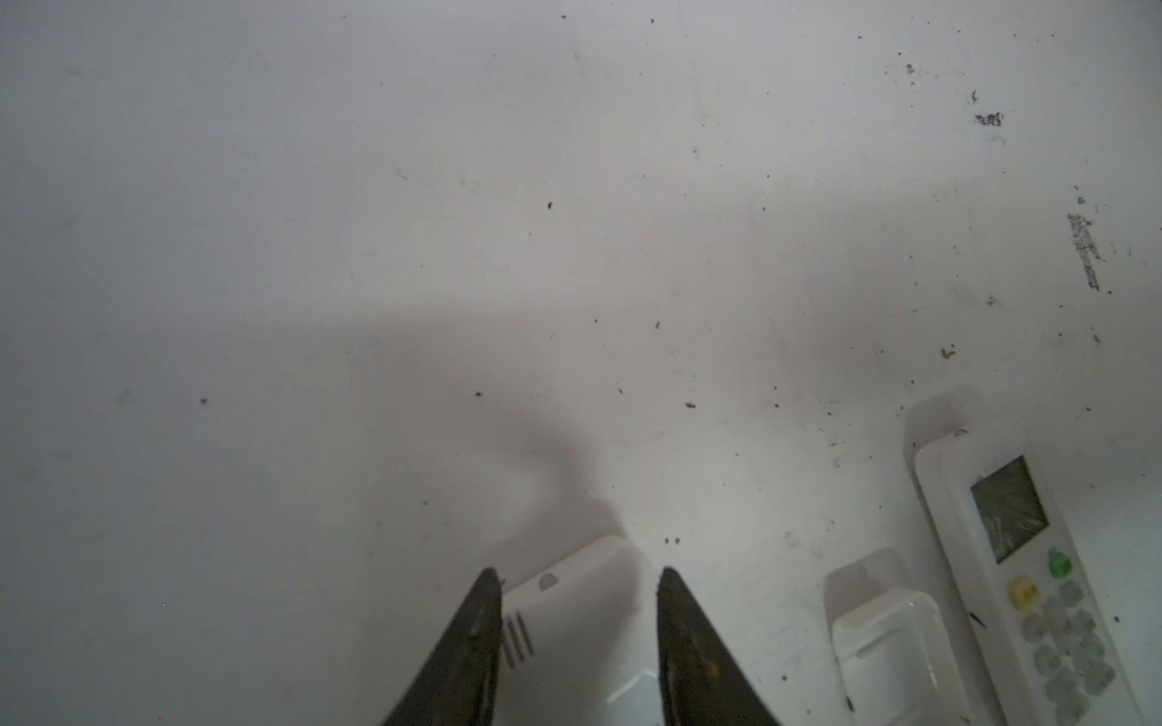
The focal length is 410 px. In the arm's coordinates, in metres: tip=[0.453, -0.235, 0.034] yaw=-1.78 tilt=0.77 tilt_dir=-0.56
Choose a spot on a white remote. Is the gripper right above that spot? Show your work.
White remote: at (1026, 593)
Going straight down, the gripper lands at: (554, 571)
Offset right in the image ≈ 0.170 m
Offset up in the image ≈ -0.017 m
Image right, in the arm's axes = (cos(yaw), sin(yaw)) = (cos(-1.78), sin(-1.78)) = (-0.208, -0.978)
Image up, in the arm's axes = (-sin(yaw), cos(yaw)) = (0.978, -0.208)
Move = offset right × image right + offset up × image up = 0.170 × (-0.208, -0.978) + (-0.017) × (0.978, -0.208) = (-0.052, -0.163) m
New position = tip + move = (0.453, -0.235) + (-0.052, -0.163) = (0.401, -0.398) m
Length of the move = √((-0.052)² + (-0.163)²) = 0.171 m
Lined up (within 0.02 m)? 0.171 ≥ 0.02, so no
